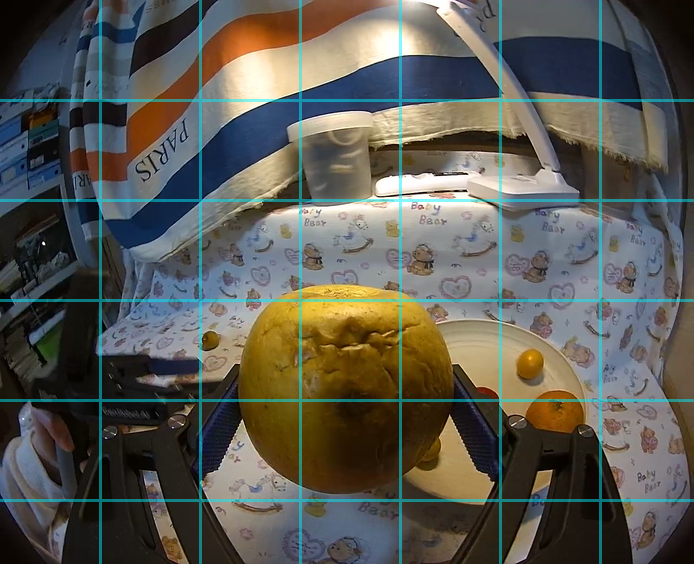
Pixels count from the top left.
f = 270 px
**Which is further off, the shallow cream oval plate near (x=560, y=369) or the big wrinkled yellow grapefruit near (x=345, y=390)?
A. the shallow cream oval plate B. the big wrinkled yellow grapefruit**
A.

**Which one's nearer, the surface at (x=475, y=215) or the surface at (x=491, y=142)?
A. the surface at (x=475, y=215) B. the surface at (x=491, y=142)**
A.

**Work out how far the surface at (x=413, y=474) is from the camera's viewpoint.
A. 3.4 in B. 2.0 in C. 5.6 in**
C.

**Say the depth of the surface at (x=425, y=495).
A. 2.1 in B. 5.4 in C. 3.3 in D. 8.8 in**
B.

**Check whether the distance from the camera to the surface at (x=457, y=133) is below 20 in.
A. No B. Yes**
B.

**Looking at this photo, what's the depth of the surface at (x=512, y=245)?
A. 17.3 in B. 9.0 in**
B.

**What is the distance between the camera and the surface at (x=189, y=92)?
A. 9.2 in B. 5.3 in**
A.

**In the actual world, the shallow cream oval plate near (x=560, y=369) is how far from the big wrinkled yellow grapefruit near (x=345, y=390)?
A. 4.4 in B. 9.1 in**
B.

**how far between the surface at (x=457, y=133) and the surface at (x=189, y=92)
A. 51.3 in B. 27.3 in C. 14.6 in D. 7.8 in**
C.

